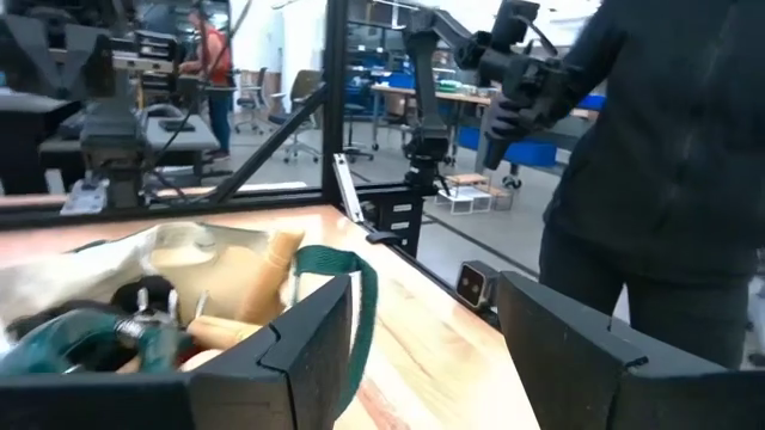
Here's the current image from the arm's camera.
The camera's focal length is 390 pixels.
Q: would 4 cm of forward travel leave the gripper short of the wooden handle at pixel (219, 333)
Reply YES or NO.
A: YES.
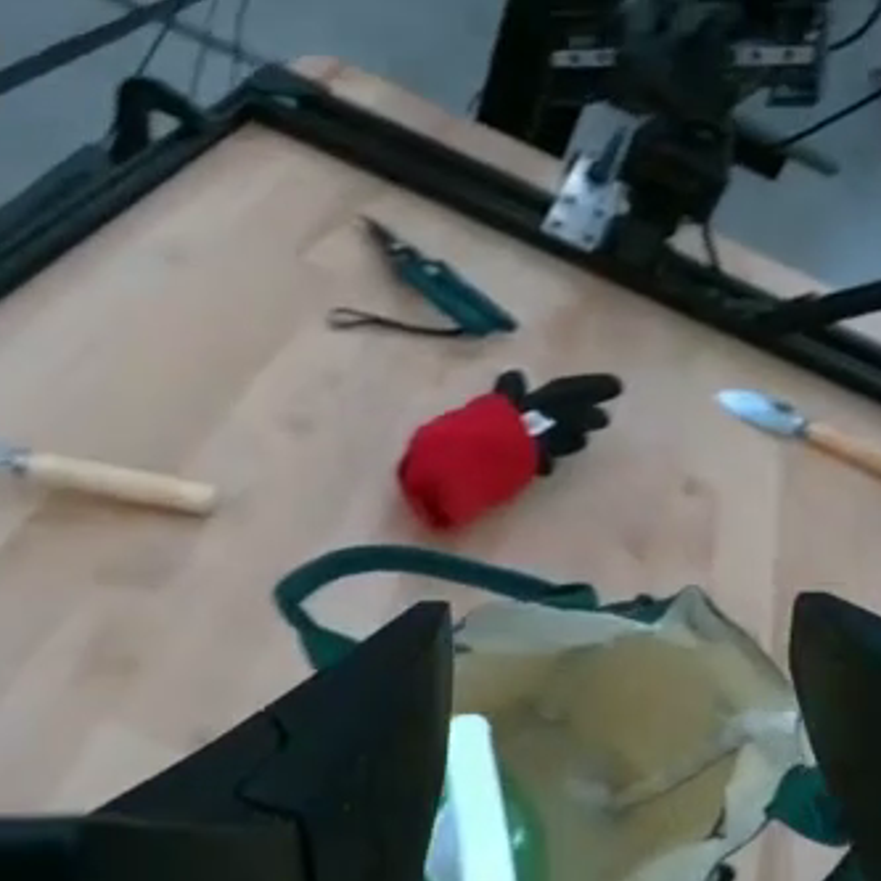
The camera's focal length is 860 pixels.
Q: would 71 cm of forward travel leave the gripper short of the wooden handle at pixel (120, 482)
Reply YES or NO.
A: NO.
